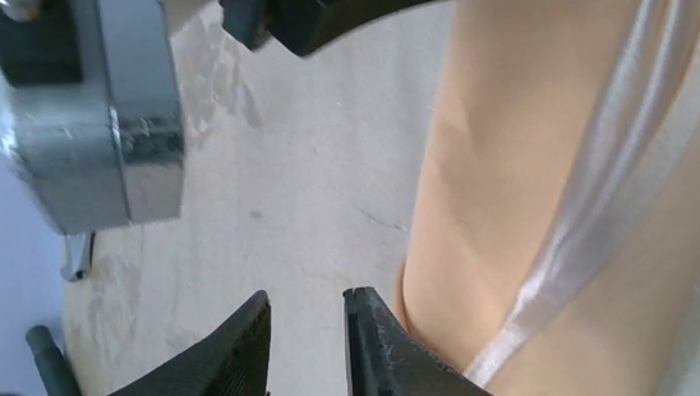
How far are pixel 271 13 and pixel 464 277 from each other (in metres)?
0.142

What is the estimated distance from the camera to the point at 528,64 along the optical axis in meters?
0.202

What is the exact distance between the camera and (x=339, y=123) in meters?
0.288

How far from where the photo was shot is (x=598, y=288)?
169 mm

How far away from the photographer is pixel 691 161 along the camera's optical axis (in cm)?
14.6

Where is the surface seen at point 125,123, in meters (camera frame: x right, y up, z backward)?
(-0.029, 0.010, -0.070)

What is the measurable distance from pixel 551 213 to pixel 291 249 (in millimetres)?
158

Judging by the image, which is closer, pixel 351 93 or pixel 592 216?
pixel 592 216

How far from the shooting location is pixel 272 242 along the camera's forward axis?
0.323 meters

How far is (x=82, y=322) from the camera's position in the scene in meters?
0.515

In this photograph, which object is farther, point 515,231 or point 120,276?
point 120,276

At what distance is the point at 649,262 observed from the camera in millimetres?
158

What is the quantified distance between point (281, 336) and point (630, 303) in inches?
7.96

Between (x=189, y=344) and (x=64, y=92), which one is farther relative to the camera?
(x=189, y=344)

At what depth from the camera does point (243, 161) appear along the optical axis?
0.344 metres

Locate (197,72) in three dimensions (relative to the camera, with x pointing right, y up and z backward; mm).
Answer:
(-106, 87, -382)

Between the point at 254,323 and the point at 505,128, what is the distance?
0.130 m

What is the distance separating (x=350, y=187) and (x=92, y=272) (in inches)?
13.07

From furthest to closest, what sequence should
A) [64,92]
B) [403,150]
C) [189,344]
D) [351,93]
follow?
1. [189,344]
2. [351,93]
3. [403,150]
4. [64,92]

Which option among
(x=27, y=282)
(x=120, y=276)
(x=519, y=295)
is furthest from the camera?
(x=27, y=282)

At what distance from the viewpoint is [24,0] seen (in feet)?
0.214

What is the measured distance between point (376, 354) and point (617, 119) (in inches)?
3.96

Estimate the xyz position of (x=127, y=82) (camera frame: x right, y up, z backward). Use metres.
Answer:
(-0.029, 0.015, -0.070)
